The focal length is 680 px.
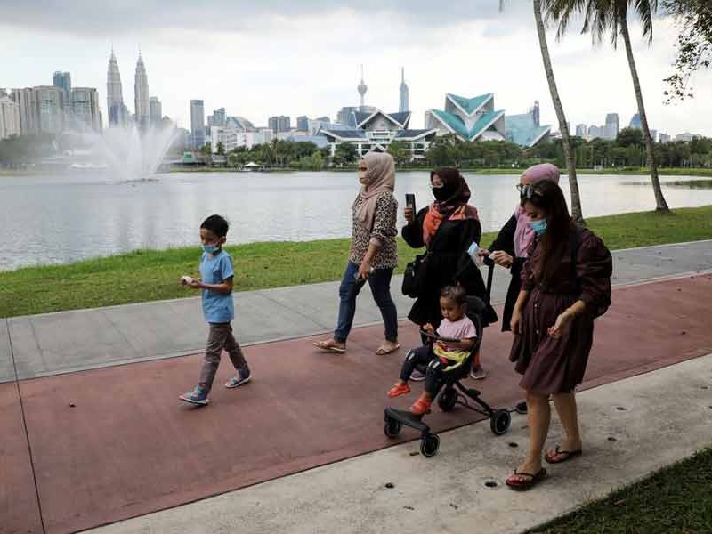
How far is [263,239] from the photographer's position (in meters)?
20.8

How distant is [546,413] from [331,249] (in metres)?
10.4

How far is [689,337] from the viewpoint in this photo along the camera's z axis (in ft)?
21.2

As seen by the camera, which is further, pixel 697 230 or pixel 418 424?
pixel 697 230

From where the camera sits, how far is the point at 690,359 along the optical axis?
19.0ft

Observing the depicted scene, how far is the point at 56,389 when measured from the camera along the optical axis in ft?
16.8

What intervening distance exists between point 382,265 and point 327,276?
437cm

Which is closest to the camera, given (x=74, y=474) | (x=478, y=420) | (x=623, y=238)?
(x=74, y=474)

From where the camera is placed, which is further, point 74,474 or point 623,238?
point 623,238

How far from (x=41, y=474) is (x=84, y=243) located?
18.4 metres

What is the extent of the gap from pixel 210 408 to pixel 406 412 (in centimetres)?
147

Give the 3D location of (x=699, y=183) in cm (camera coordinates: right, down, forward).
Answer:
(2688, -652, 5244)

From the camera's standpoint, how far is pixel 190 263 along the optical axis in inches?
474

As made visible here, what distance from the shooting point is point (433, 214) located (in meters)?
5.04

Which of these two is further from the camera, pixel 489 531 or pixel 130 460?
pixel 130 460

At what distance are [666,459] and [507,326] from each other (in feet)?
4.06

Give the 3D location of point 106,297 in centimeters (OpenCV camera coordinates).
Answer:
(-311, 38, 851)

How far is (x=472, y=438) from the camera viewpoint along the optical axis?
13.9ft

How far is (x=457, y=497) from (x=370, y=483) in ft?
1.54

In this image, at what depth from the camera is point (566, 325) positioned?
11.3 feet

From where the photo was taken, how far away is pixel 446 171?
4.90 m

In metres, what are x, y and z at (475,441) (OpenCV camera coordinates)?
(0.74, 1.08, 4.17)

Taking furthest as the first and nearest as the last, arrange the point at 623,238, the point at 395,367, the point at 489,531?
the point at 623,238 → the point at 395,367 → the point at 489,531
